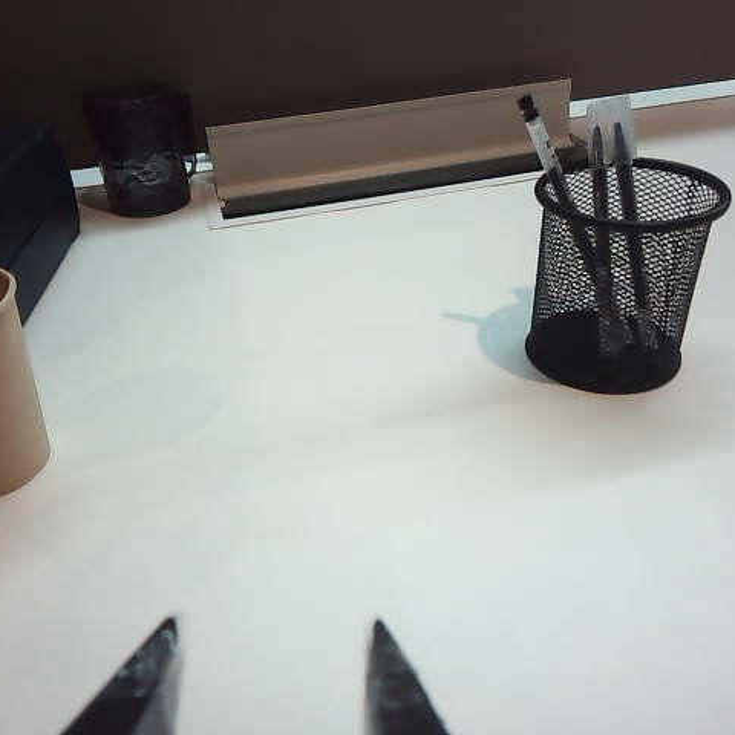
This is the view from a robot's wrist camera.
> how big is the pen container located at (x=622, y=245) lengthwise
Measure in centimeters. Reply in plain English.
About 12.5cm, I think.
